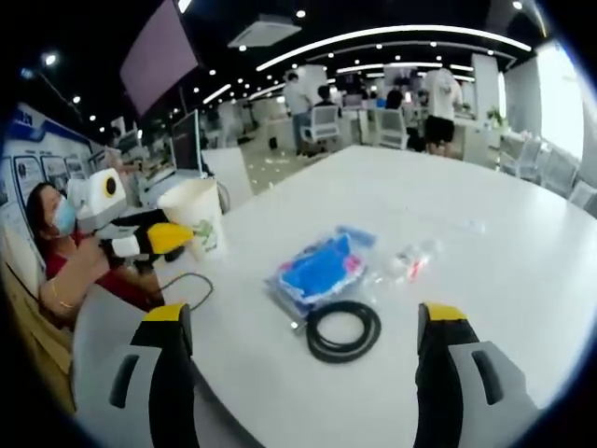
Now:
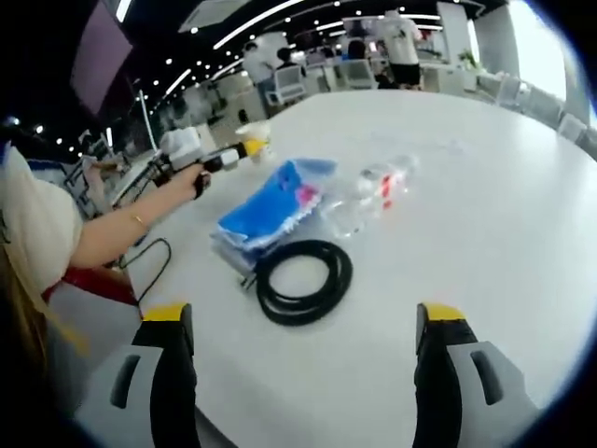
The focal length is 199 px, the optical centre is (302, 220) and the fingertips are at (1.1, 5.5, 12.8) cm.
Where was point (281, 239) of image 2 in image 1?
[330, 298]
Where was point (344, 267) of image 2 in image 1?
[376, 326]
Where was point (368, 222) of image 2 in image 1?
[397, 293]
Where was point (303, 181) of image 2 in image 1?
[351, 252]
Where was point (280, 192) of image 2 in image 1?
[332, 259]
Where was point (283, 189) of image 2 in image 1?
[335, 256]
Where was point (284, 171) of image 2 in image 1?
[339, 243]
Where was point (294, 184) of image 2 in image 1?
[344, 254]
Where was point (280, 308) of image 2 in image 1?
[325, 349]
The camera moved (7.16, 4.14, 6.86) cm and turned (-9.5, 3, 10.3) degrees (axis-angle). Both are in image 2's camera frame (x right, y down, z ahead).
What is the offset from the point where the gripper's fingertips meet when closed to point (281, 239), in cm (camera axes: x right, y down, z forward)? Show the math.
Match in image 1: (330, 298)
Lens distortion: too large to triangulate
Depth by eye ≈ 25.9 cm
Right of the camera = (x - centre x) × depth / focal length = (281 - 302) × 25.9 / 199 = -2.7 cm
Down from the camera = (y - centre y) × depth / focal length = (239 - 220) × 25.9 / 199 = 2.5 cm
From the fingertips = (right, down, depth) - fingertips = (-2.7, 2.5, 25.9) - (1.1, 5.5, 12.8) = (-3.8, -3.0, 13.1) cm
Would the fingertips close on that exact spot? no
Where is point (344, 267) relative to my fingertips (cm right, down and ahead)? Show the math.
Match in image 1: (376, 326)
Lens distortion: too large to triangulate
Depth by eye ≈ 20.5 cm
Right of the camera ≈ 4.5 cm
Down from the camera ≈ 5.0 cm
From the fingertips = (right, down, depth) - fingertips = (4.5, 5.0, 20.5) - (1.1, 5.5, 12.8) = (3.4, -0.5, 7.7) cm
Would the fingertips close on that exact spot? no
